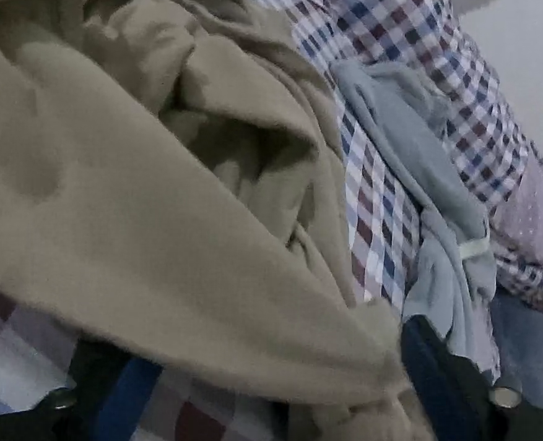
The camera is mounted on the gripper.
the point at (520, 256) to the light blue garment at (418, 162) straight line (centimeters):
56.5
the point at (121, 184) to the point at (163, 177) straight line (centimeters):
1.0
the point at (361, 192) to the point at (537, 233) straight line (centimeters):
67.4
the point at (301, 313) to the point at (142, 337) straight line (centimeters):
4.2
